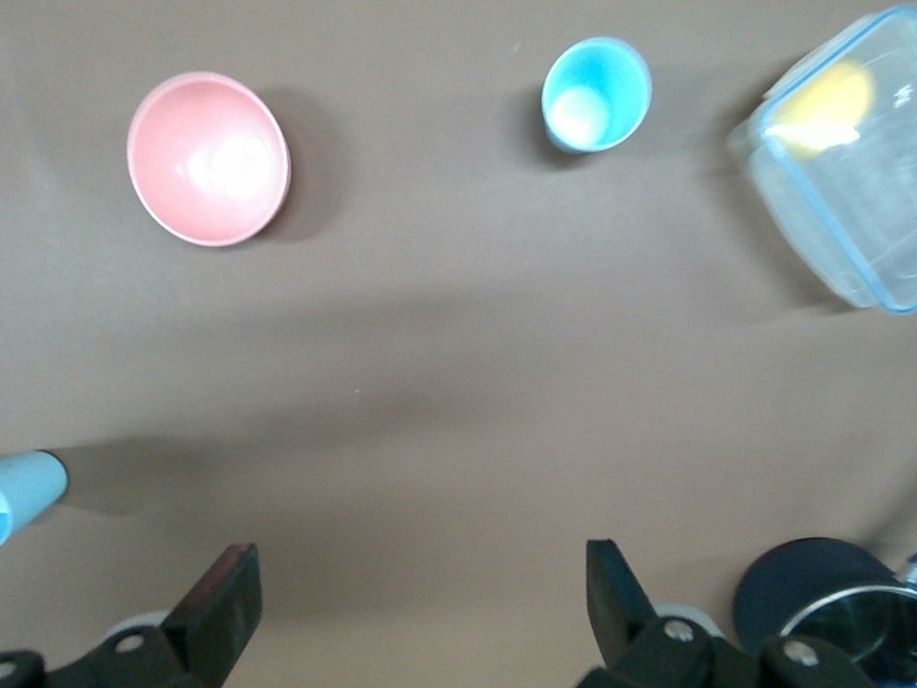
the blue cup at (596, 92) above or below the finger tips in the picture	Above
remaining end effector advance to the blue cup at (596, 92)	13.3 inches
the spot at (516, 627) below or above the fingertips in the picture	Below
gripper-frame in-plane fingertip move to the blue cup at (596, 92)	Right 5.1 inches and up 9.4 inches
